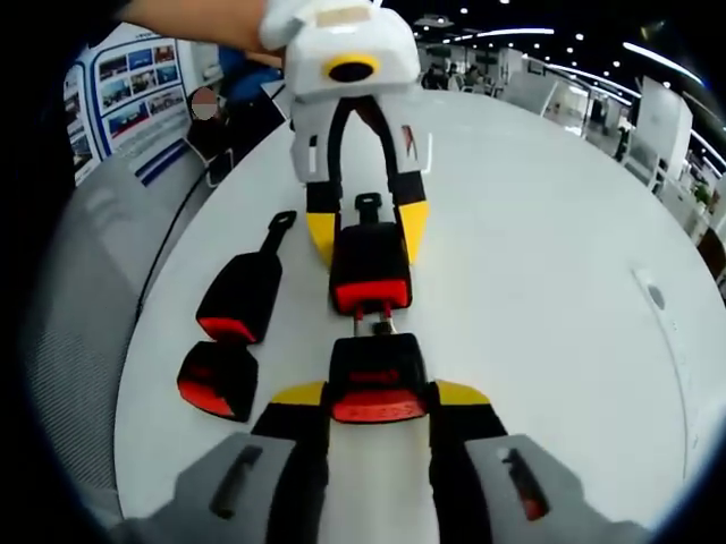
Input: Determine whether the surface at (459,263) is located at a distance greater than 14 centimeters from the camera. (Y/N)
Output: Y.
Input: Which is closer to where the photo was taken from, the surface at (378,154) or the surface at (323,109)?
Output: The surface at (323,109).
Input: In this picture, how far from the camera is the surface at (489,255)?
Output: Around 18.7 centimeters.
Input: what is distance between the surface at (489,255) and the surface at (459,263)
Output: Around 3.1 centimeters.
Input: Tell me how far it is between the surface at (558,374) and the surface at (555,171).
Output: Around 38.4 centimeters.
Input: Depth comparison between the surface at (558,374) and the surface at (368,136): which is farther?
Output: The surface at (368,136).
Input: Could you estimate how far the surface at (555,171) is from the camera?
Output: Around 30.9 centimeters.
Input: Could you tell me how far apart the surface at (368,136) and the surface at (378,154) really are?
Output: Around 11.8 centimeters.
